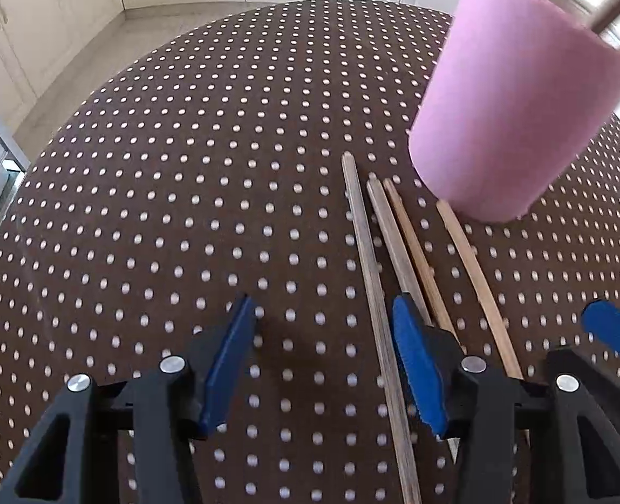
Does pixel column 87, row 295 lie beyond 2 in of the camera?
Yep
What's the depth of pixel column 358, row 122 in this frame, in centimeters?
Pixel column 358, row 122 sits about 17.3 cm away.
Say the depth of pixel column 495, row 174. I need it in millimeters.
Close to 120 mm.
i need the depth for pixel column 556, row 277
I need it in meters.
Looks like 0.138 m.
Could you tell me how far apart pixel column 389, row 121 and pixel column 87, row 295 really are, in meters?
0.180 m or so.
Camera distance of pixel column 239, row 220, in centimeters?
Around 14.3 cm.
